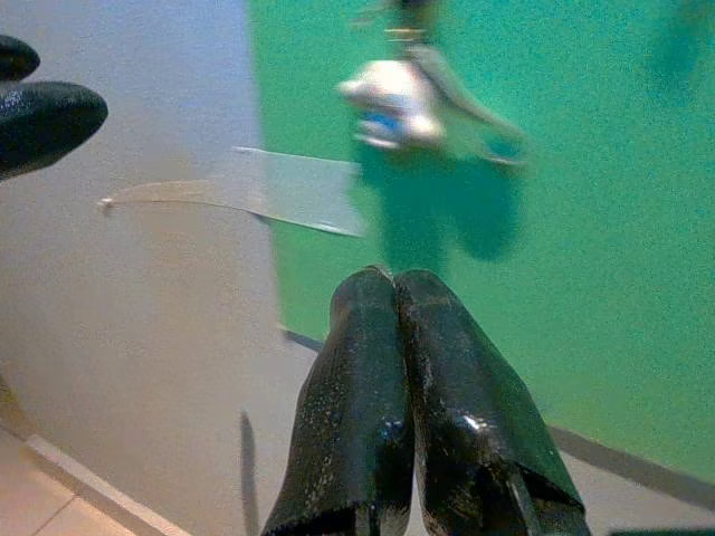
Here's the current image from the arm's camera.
depth reading for the point at (x=493, y=21)	0.189 m
3D distance between the fob near (x=391, y=102) and the point at (x=401, y=116)	0.008 m
Euclidean distance the point at (x=240, y=187) to the point at (x=688, y=466)	0.308 m
